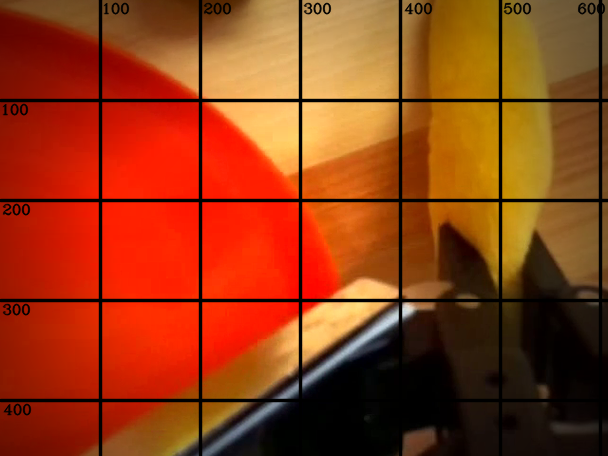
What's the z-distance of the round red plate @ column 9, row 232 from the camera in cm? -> I'd estimate 17.7 centimeters.
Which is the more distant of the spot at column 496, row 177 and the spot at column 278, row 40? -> The spot at column 278, row 40 is further.
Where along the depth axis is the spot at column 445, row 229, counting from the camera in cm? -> Looks like 15.6 centimeters.
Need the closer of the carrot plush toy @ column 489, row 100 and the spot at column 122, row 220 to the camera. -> That would be the carrot plush toy @ column 489, row 100.
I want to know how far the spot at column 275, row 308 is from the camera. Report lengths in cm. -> The camera is 18.9 centimeters from the spot at column 275, row 308.
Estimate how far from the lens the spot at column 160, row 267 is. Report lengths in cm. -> 18.4 centimeters, roughly.
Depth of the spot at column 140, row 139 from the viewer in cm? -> The spot at column 140, row 139 sits about 17.1 centimeters away.
